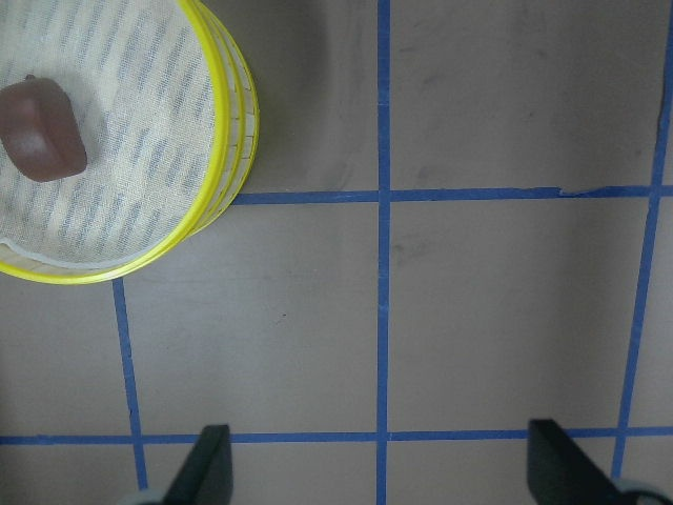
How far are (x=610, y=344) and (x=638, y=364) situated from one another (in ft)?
0.12

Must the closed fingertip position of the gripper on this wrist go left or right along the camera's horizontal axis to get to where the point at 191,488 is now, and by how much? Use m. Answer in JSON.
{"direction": "left", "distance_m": 0.045}

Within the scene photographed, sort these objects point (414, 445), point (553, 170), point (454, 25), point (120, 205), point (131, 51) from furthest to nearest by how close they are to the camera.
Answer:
1. point (414, 445)
2. point (553, 170)
3. point (454, 25)
4. point (120, 205)
5. point (131, 51)

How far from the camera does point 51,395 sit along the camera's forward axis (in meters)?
0.47

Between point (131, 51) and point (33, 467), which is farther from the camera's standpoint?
point (33, 467)

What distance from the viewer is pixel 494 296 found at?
0.45 meters

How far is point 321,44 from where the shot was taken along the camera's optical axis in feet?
1.29

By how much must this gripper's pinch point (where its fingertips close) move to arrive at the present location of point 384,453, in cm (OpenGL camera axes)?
(3.1, -14.4, -32.5)

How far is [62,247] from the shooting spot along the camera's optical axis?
0.34 metres

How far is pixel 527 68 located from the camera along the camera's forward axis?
0.40 metres

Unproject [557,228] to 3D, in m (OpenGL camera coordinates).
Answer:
(0.190, 0.018, -0.430)

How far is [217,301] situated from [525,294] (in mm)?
283

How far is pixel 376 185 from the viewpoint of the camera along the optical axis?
421 mm

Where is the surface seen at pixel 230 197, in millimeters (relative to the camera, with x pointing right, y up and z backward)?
(-89, 41, -386)

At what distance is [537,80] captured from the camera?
40.0cm

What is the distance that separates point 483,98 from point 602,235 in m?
0.16

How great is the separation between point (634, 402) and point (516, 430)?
0.12 metres

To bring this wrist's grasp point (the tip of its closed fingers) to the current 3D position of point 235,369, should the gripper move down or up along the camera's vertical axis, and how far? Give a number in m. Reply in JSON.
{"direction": "down", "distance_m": 0.055}

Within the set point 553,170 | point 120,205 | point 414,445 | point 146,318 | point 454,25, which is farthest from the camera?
point 414,445

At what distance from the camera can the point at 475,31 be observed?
15.42 inches

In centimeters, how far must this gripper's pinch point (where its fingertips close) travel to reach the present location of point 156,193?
24.5

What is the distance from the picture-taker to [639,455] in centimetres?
48.4

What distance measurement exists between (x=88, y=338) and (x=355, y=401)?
0.853ft

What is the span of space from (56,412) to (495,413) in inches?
16.96

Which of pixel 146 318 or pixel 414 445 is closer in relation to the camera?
pixel 146 318

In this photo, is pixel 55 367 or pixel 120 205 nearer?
pixel 120 205

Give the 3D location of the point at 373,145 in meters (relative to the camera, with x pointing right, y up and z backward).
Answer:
(0.026, 0.088, -0.413)
